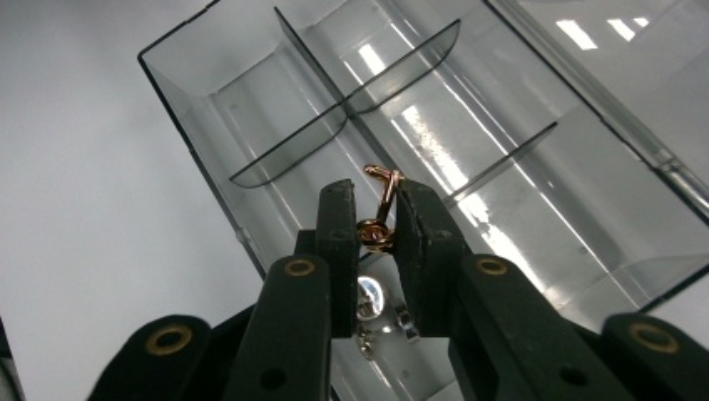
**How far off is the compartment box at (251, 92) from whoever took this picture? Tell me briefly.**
Looks like 18.8 centimeters.

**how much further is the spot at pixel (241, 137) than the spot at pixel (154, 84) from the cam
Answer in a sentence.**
The spot at pixel (241, 137) is 3.4 centimeters farther back.

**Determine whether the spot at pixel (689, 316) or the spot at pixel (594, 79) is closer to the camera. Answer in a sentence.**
The nearer one is the spot at pixel (689, 316).

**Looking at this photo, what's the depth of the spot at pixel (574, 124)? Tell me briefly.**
Maybe 15.5 centimeters.

